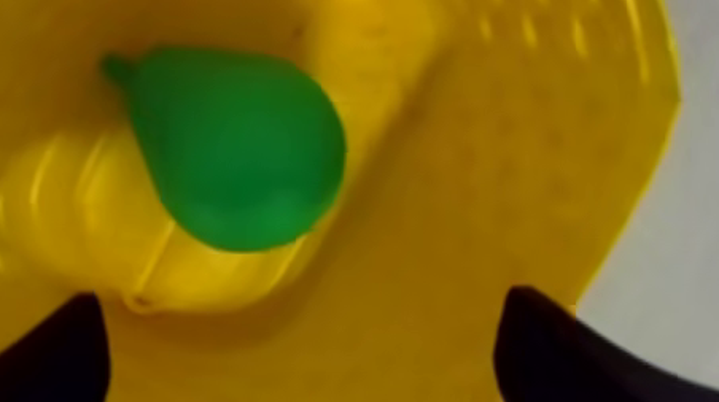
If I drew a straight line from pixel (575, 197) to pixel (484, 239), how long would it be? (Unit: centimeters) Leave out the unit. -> 3.5
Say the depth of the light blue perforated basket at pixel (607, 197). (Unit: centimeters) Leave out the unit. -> light blue perforated basket not visible
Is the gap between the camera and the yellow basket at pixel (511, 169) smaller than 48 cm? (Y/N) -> Y
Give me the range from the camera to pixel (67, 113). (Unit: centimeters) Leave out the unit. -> 20.5
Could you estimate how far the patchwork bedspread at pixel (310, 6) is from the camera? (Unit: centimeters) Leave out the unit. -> can't see any patchwork bedspread
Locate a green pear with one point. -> (236, 145)
